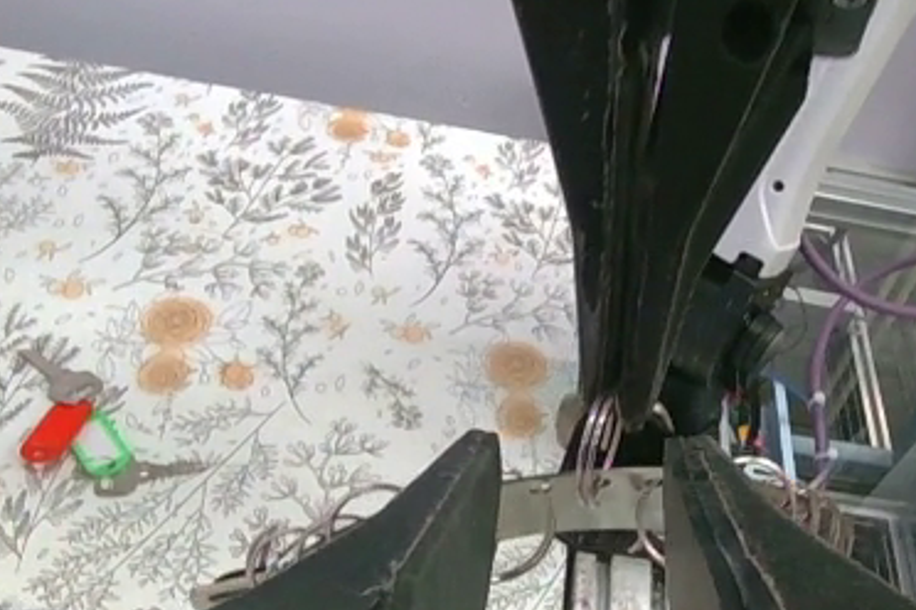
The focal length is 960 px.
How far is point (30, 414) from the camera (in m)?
0.503
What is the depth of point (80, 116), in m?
0.673
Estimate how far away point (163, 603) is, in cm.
44.7
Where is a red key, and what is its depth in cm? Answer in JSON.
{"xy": [60, 426], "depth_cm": 49.4}
